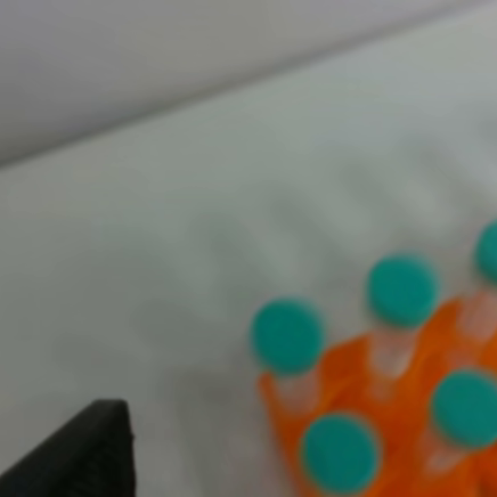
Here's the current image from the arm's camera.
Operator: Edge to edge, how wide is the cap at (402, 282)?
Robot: 20 millimeters
